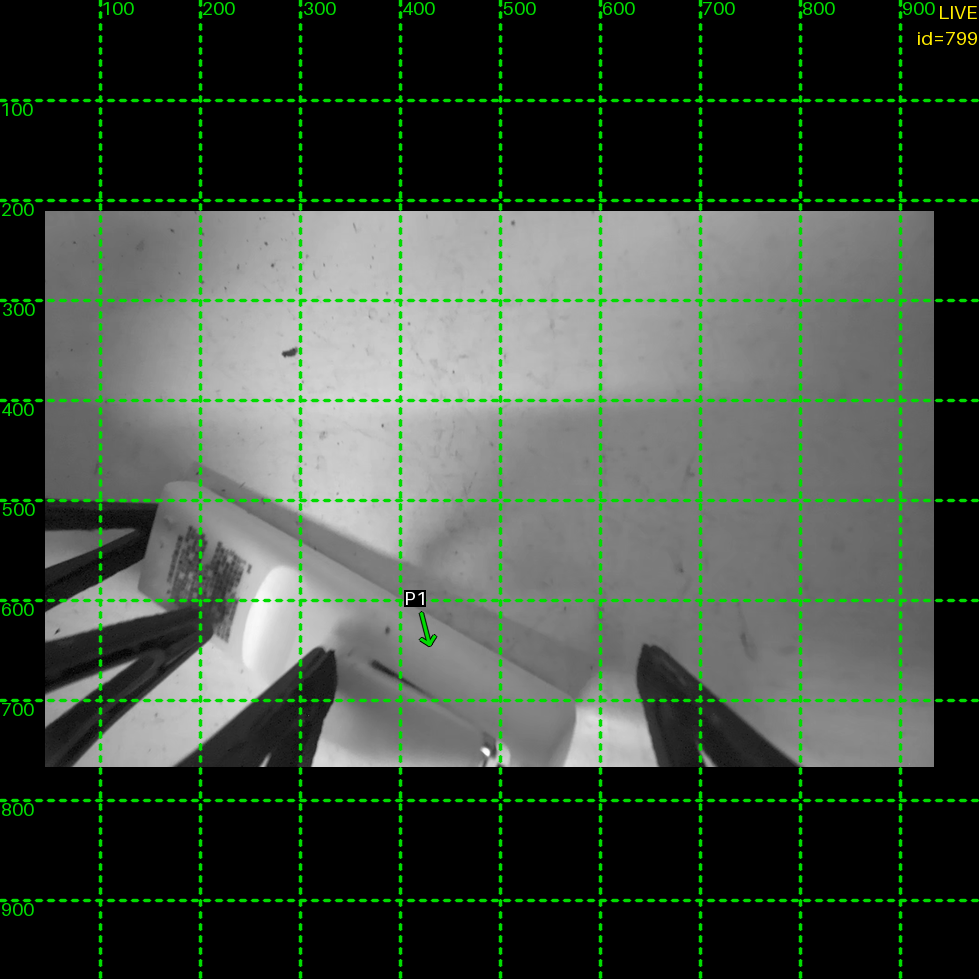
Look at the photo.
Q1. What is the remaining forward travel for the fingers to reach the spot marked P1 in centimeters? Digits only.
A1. 0.9

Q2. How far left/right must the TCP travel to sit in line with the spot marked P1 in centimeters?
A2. left: 1.8

